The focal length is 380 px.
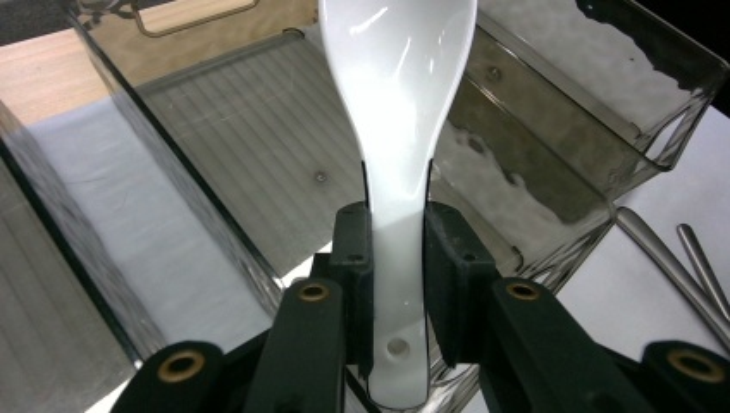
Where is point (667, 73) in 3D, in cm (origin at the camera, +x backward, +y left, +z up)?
(-30.1, -24.5, 10.9)

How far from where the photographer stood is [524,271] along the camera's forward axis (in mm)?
238

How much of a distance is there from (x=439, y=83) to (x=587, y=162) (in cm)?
18.8

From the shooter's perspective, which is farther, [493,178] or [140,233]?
[493,178]

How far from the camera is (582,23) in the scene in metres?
0.32

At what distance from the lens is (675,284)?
26.2cm

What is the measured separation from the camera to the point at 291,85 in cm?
27.9

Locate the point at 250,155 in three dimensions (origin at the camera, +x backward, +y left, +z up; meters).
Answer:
(-0.242, 0.074, 0.033)

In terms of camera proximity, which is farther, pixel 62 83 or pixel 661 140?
pixel 661 140

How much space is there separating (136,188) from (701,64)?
40.6 centimetres

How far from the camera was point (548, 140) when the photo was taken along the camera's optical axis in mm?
240

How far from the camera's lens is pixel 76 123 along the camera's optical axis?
22.8 centimetres

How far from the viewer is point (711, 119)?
0.37 metres

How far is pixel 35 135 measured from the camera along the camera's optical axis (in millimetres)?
219

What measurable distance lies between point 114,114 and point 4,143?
0.359 ft

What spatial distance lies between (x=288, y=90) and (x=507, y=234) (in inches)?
7.34

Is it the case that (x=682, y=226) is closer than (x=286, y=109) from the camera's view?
No
